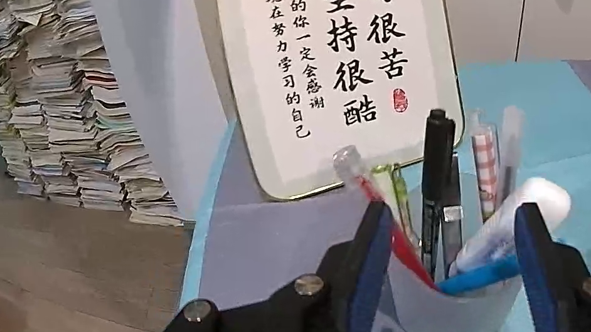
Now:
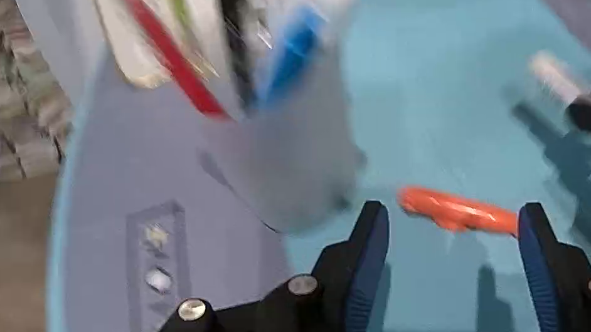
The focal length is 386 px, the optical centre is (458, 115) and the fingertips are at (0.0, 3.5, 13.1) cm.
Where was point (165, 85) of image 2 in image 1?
[303, 205]
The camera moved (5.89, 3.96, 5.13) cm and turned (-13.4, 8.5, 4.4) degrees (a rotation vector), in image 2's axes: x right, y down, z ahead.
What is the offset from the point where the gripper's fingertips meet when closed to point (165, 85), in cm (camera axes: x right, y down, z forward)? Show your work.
Match in image 1: (303, 205)
Lens distortion: too large to triangulate
Depth ≈ 22.9 cm
Right of the camera ≈ -22.2 cm
Down from the camera ≈ -2.3 cm
From the fingertips = (right, down, depth) - fingertips = (-22.2, -2.3, 22.9) - (0.0, 3.5, 13.1) = (-22.2, -5.8, 9.8) cm
Between the fingers? no
